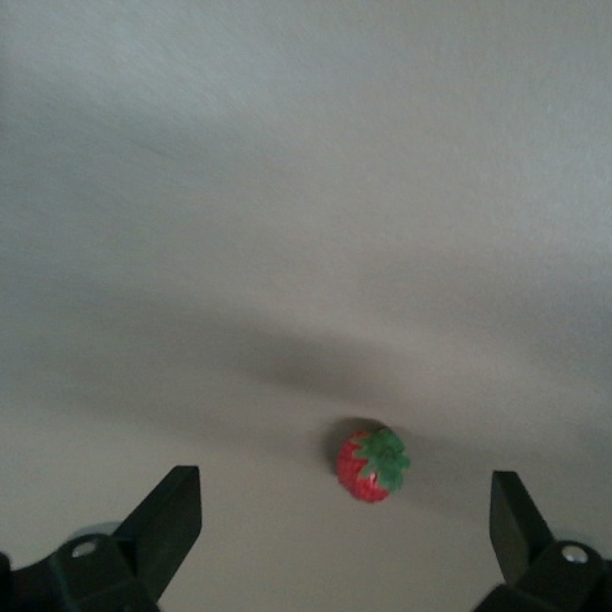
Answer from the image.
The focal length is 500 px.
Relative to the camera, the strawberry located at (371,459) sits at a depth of 22.0 cm.
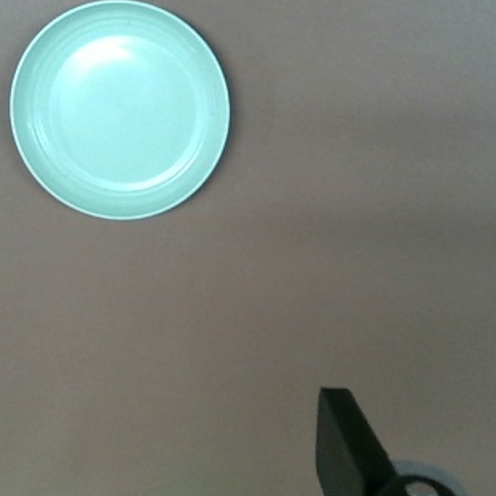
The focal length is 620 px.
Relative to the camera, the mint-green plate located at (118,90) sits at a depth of 57.1 cm.
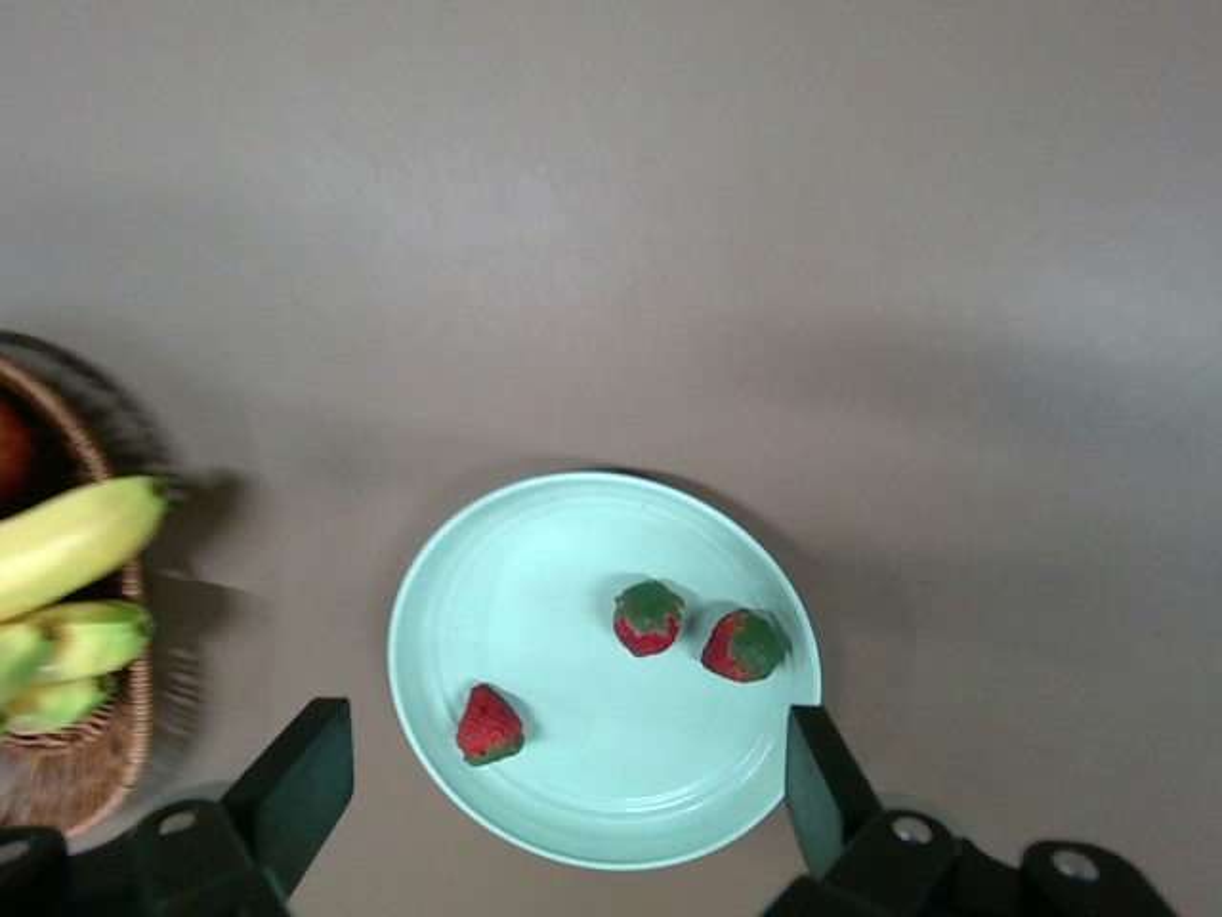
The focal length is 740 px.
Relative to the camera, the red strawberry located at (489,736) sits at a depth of 34.9 cm.
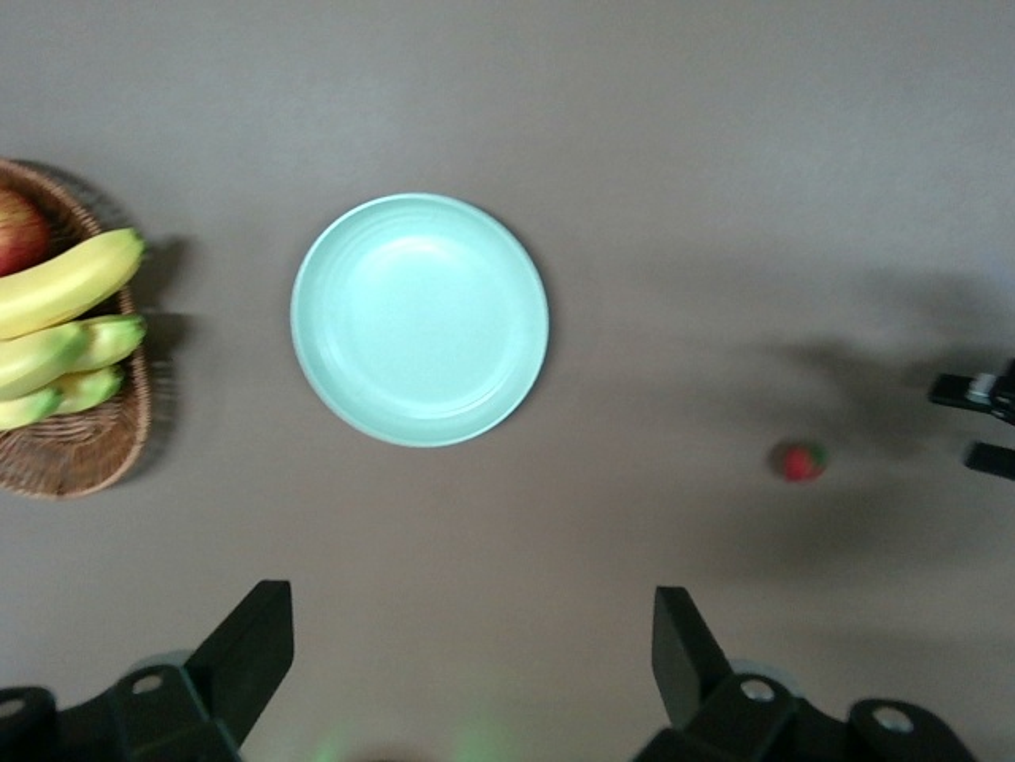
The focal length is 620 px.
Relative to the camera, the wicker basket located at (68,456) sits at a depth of 53.7 cm.
